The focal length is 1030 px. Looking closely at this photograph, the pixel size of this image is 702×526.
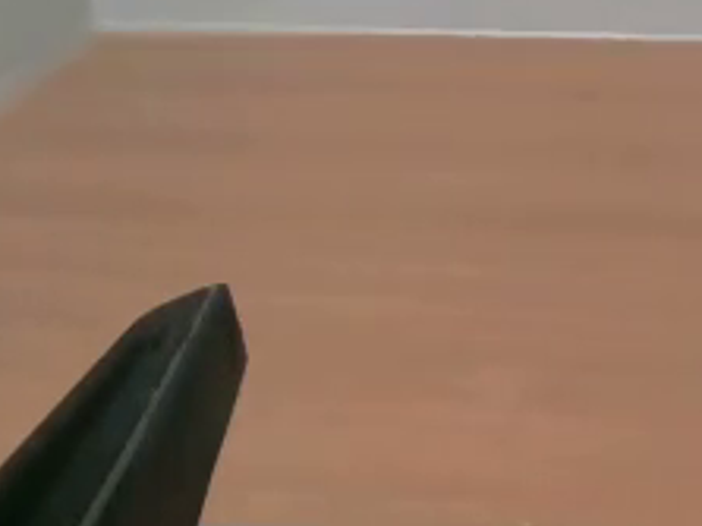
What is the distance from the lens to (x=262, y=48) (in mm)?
973

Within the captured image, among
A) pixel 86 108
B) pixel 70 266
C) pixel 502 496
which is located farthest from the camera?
pixel 86 108

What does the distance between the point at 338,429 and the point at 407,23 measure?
56.3 cm

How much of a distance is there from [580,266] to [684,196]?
0.11 m

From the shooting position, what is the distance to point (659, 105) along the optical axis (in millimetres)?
767

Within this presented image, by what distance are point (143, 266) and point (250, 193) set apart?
0.10 m

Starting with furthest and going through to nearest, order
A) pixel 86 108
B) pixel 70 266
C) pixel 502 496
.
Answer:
pixel 86 108
pixel 70 266
pixel 502 496

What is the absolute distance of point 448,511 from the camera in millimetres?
420

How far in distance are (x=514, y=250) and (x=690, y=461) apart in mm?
208

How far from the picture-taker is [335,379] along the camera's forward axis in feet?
1.69

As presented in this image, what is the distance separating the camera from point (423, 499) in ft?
1.41

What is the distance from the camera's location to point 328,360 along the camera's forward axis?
0.53m

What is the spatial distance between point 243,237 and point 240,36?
0.40 m

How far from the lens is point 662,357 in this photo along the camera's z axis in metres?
0.49

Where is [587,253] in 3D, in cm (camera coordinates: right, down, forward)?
(13.7, -0.6, 58.7)

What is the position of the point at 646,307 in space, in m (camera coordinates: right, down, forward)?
(0.158, 0.023, 0.532)

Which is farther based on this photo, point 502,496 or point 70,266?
point 70,266

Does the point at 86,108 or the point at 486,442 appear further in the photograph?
the point at 86,108

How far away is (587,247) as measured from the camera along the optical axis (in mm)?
594

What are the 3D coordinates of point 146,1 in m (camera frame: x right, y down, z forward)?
(-0.182, -0.239, 1.024)

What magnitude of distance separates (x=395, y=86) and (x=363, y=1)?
13.2cm

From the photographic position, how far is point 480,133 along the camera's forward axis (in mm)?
756

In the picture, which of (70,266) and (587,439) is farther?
(70,266)
